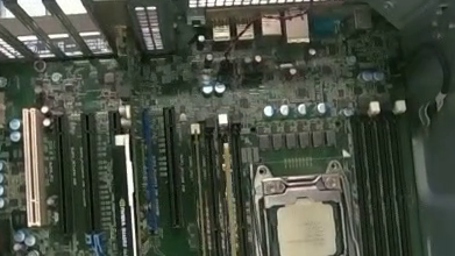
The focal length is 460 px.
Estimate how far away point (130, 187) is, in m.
0.280
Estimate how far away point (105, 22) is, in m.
0.280
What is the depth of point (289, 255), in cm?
34.4
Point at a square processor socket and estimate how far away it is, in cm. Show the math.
Location: (304, 224)
Endpoints: (255, 234), (353, 228)
Size in pixels = √((353 - 255)² + (234 - 228)²) = 98 px
Actual size ≈ 7.6 cm
Depth = focal length · actual size / size in pixels = 460 · 7.6 / 98 = 35.7 cm
